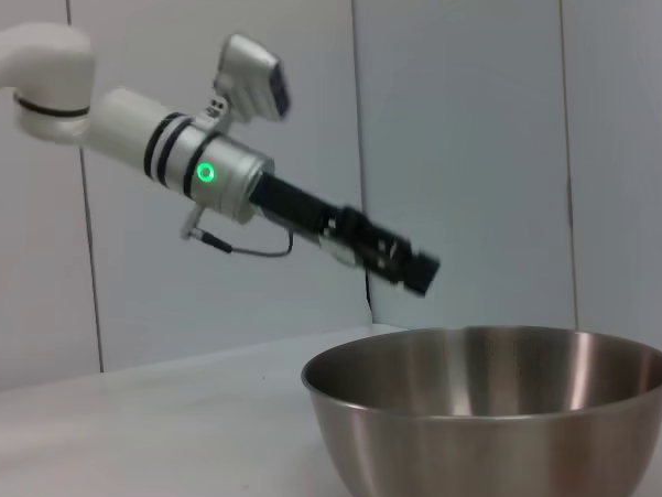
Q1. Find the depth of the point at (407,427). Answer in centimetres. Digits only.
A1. 35.0

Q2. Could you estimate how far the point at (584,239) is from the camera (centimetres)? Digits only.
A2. 69.7

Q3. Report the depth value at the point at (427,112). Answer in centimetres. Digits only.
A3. 89.5

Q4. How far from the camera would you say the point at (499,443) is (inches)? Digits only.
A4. 13.3

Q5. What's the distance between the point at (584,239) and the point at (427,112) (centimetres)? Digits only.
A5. 29.5

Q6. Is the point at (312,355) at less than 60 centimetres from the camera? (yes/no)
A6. No.

